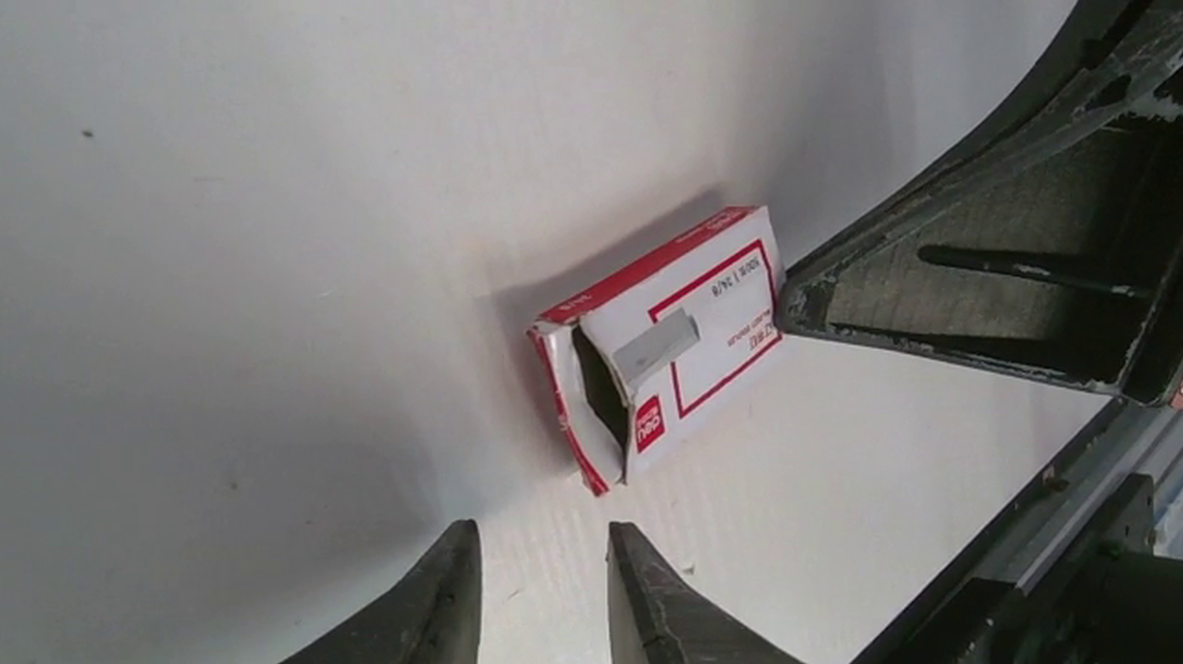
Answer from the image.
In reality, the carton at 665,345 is 40 millimeters wide.
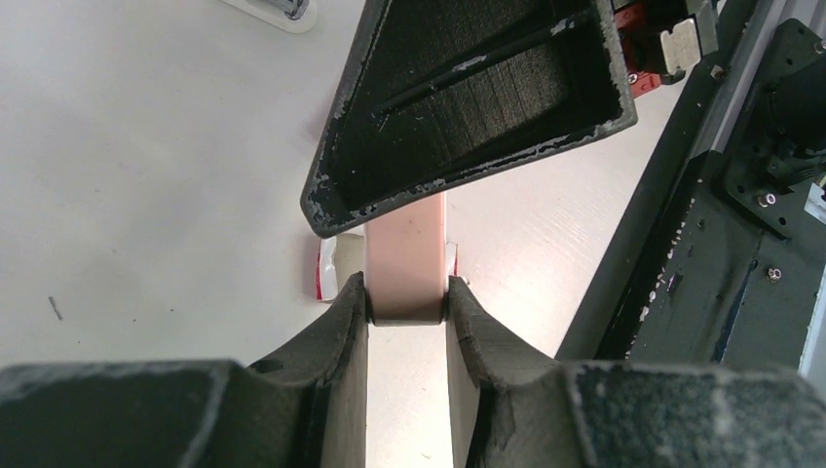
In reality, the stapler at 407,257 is 22 millimeters wide.
